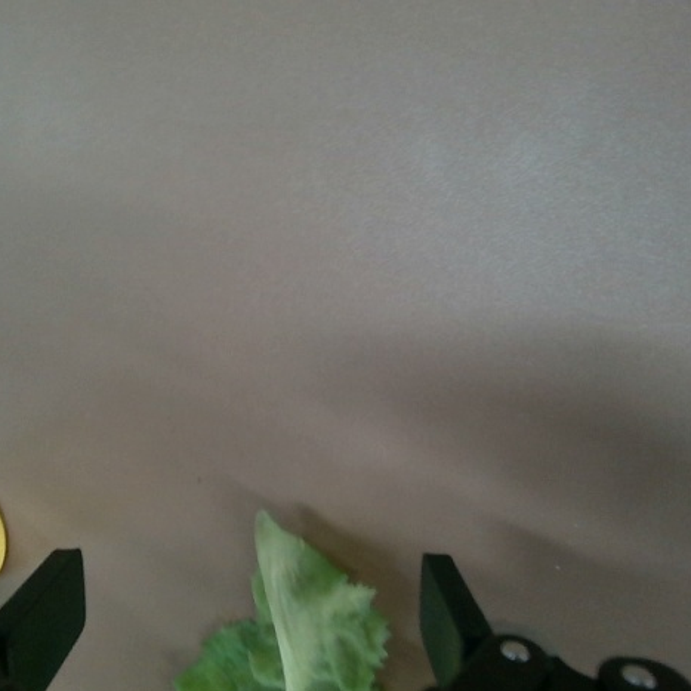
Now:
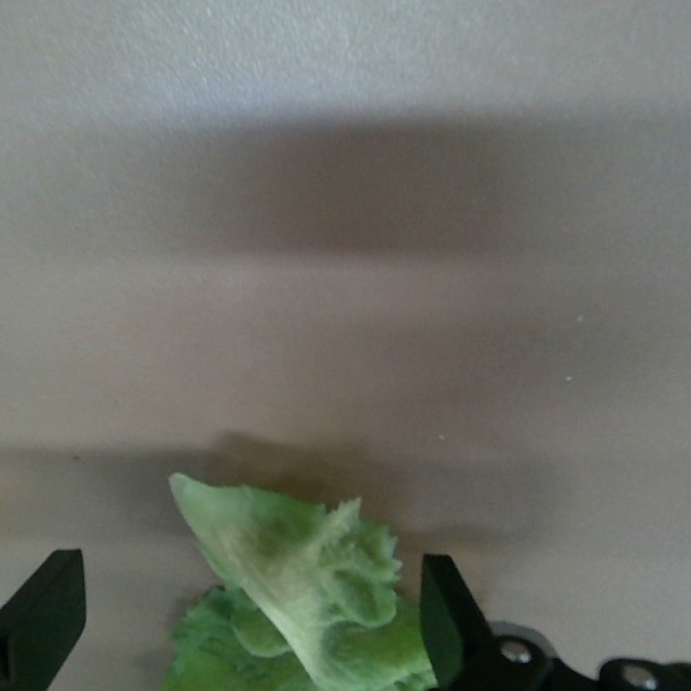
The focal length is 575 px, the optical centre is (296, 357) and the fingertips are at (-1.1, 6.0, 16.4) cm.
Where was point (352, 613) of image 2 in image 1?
[338, 677]
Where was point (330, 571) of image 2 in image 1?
[333, 634]
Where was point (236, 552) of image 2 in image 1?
[277, 581]
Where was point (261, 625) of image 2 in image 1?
[270, 658]
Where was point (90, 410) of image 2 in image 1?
[224, 451]
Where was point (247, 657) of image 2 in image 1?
[248, 683]
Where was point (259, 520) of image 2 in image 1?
[301, 567]
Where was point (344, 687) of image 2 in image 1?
out of view
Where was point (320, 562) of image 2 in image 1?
[329, 623]
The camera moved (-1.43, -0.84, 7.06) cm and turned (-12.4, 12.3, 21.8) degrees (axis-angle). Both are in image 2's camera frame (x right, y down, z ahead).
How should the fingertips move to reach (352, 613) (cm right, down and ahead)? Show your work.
Match in image 1: (338, 677)
Lens distortion: small
With the camera's turn undone = (338, 677) rotated by (12.4, -12.3, -21.8) degrees = (301, 517)
Shift in y = 517 - 613 = -96 px
Pixels from centre = 517 - 357 = 160 px
Depth = (focal length · move down - pixels from centre · move ahead) / shift = (575 · (-0.84) - 160 · 7.06) / (-96) = (-483 - 1129.6) / (-96) = -1612.6 / (-96) = 16.8 cm
Right of the camera = (x - centre x) · depth / focal length = (352 - 296) · 16.8 / 575 = 1.6 cm
Down from the camera = (y - centre y) · depth / focal length = (613 - 357) · 16.8 / 575 = 7.5 cm
From the fingertips = (right, down, depth) - fingertips = (1.6, 7.5, 16.8) - (-1.1, 6.0, 16.4) = (2.7, 1.5, 0.4) cm
Between the fingers? maybe
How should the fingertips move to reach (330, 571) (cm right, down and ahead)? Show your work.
Match in image 1: (333, 634)
Lens distortion: small
With the camera's turn undone = (333, 634) rotated by (12.4, -12.3, -21.8) degrees = (284, 486)
Shift in y = 486 - 571 = -85 px
Pixels from centre = 486 - 357 = 129 px
Depth = (focal length · move down - pixels from centre · move ahead) / shift = (575 · (-0.84) - 129 · 7.06) / (-85) = (-483 - 910.74) / (-85) = -1393.74 / (-85) = 16.4 cm
Right of the camera = (x - centre x) · depth / focal length = (330 - 296) · 16.4 / 575 = 1.0 cm
Down from the camera = (y - centre y) · depth / focal length = (571 - 357) · 16.4 / 575 = 6.1 cm
From the fingertips = (right, down, depth) - fingertips = (1.0, 6.1, 16.4) - (-1.1, 6.0, 16.4) = (2.1, 0.1, 0.0) cm
Between the fingers? maybe
